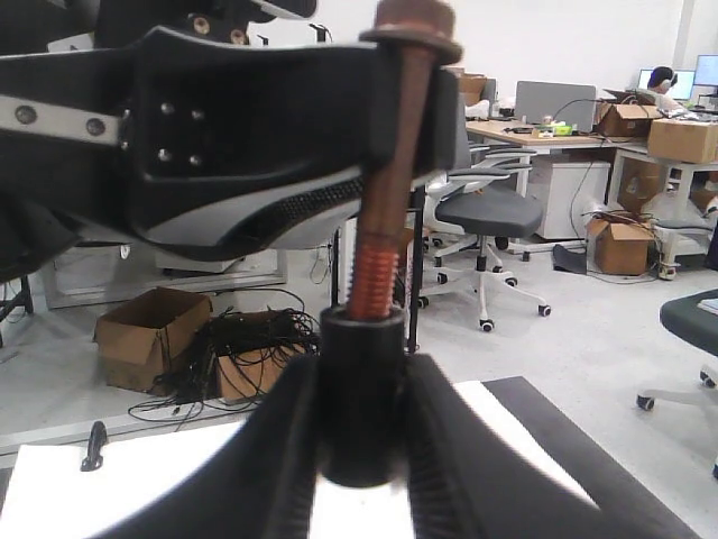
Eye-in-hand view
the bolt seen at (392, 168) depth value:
10 centimeters
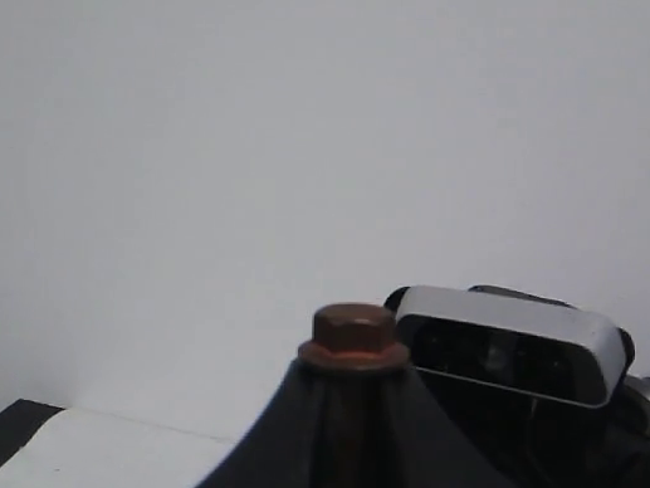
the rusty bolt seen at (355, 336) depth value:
11 centimeters
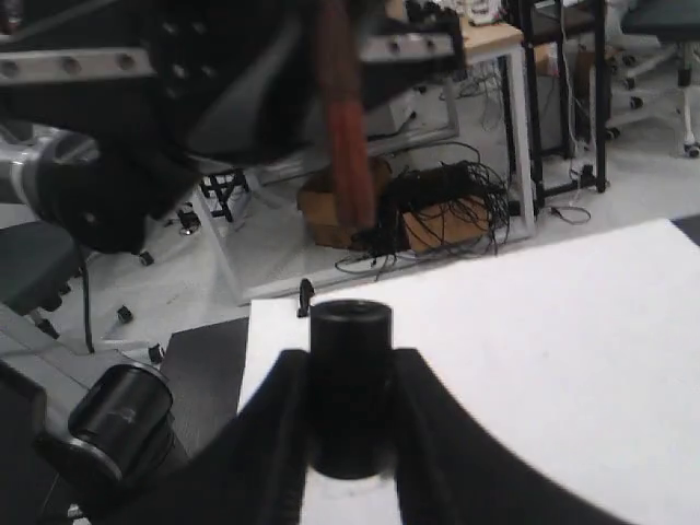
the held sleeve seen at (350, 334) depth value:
10 centimeters
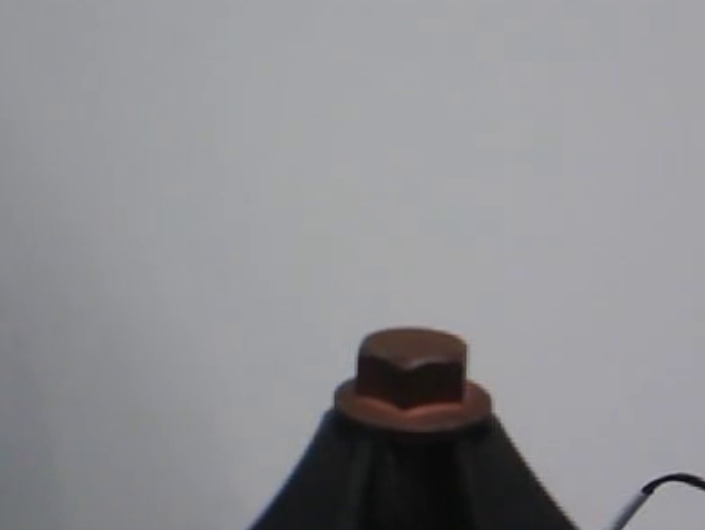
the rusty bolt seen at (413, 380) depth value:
11 centimeters
